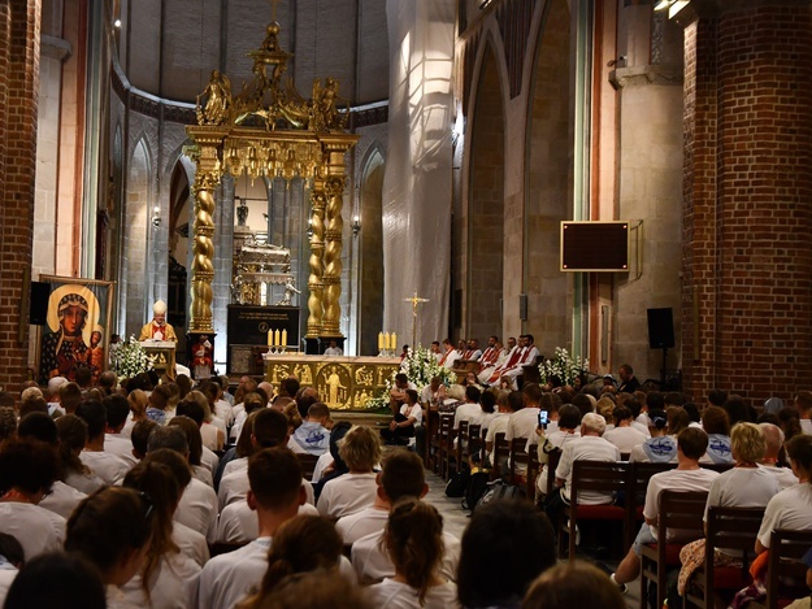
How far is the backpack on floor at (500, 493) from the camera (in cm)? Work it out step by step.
Opposite edges: (476, 503), (524, 493)
Real size ≈ 38.8 cm
Size in the image = √((524 − 476)² + (503 − 493)²) = 49 px
Focal length ≈ 1160 px
Depth = focal length × real size / size in the image = 1160 × 38.8 / 49 = 918.5 cm
